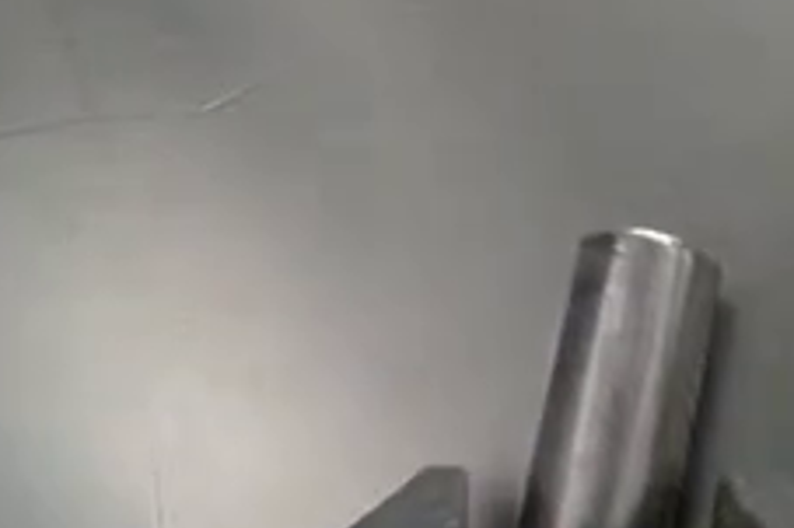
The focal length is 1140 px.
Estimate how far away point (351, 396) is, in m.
0.108
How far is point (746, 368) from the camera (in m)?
0.103
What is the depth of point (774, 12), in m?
0.107
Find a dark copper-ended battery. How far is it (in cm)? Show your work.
Pixel: (599, 515)
Edge pixels: (528, 486), (675, 520)
Size in the image = √((675 - 528)² + (520 - 486)²) = 151 px
Physical size ≈ 1.3 cm
Distance = focal length × physical size / size in the image = 1140 × 1.3 / 151 = 9.8 cm
